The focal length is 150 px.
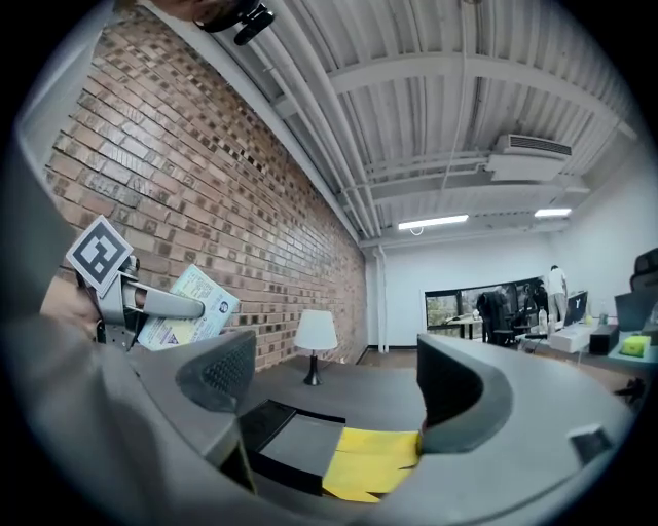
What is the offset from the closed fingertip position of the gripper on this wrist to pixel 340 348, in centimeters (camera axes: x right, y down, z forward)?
(12.8, 108.7, 171.9)

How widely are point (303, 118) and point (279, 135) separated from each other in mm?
240

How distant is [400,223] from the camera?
241.3cm

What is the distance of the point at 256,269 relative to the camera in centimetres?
80.1

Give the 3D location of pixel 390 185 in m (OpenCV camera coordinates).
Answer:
(0.922, -1.176, 2.205)

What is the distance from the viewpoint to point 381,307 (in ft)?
11.33

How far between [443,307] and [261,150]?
172.30 inches

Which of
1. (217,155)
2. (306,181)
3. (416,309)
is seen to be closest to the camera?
(217,155)

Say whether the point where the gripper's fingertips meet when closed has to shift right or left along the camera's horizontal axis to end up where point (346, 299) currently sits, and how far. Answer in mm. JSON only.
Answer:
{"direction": "right", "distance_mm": 240}

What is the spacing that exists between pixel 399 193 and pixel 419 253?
6.706ft

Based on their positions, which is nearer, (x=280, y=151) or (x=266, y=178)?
(x=266, y=178)

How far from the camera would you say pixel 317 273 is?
4.813 feet

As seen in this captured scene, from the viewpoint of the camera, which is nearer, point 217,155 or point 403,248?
point 217,155

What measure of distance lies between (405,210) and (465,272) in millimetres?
2170

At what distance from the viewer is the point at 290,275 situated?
3.543ft

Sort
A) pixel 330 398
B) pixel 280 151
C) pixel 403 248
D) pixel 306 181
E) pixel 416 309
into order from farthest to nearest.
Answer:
1. pixel 403 248
2. pixel 416 309
3. pixel 306 181
4. pixel 280 151
5. pixel 330 398

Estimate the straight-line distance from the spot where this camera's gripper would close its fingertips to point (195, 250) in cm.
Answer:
67.1

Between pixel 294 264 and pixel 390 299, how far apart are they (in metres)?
3.12

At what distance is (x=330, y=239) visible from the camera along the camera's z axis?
6.151 ft

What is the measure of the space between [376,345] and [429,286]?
1.92 m

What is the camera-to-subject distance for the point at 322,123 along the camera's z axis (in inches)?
39.98

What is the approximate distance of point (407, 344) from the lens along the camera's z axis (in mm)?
3168

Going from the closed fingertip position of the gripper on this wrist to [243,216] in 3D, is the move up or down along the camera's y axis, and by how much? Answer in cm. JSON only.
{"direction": "up", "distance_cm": 28.7}

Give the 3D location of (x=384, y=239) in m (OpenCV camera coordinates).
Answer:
(1.130, -0.438, 3.208)

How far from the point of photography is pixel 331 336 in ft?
2.22

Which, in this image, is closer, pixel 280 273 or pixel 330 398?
pixel 330 398

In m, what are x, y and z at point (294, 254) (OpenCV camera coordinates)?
(-0.280, -0.046, 1.157)
